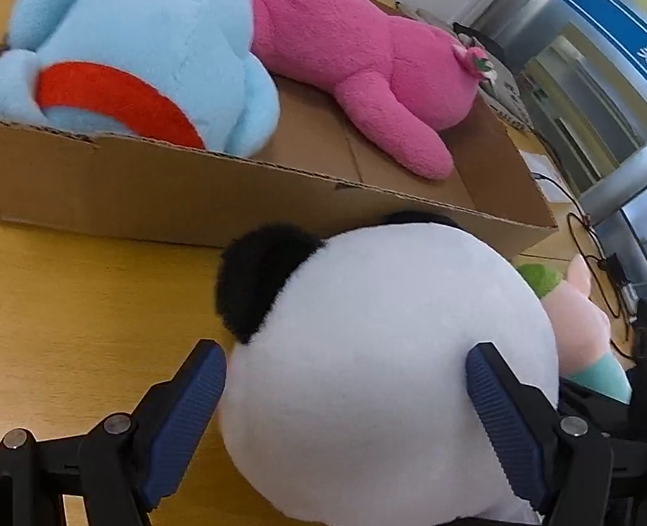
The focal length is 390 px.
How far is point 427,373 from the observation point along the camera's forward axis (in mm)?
113

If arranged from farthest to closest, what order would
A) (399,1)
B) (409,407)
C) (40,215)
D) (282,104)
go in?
(399,1) > (282,104) > (40,215) > (409,407)

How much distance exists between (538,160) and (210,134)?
713mm

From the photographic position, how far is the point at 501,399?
0.09 metres

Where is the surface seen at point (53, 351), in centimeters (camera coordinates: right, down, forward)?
(-12.7, 4.4, 14.9)

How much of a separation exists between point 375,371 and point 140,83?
0.14m

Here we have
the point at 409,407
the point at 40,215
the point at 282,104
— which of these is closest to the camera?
the point at 409,407

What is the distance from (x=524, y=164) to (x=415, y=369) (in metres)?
0.33

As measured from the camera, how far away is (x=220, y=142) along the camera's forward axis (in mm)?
185

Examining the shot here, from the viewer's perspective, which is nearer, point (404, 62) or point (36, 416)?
point (36, 416)

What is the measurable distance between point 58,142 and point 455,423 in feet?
0.55

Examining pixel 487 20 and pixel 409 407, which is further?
pixel 487 20

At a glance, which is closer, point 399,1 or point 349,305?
point 349,305

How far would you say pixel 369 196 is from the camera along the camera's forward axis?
0.644ft

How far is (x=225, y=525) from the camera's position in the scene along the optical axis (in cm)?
15.1

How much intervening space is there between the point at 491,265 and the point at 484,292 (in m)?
0.01

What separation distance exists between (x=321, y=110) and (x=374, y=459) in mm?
299

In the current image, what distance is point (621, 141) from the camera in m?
0.65

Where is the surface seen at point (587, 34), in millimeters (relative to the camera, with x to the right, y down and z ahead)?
(639, -541, 663)

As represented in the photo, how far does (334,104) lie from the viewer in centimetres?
34.9

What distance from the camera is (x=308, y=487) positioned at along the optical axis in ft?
0.39

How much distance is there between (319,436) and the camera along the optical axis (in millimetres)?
113

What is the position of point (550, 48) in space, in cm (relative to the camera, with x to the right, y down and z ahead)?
(57.7, -53.8, 76.0)
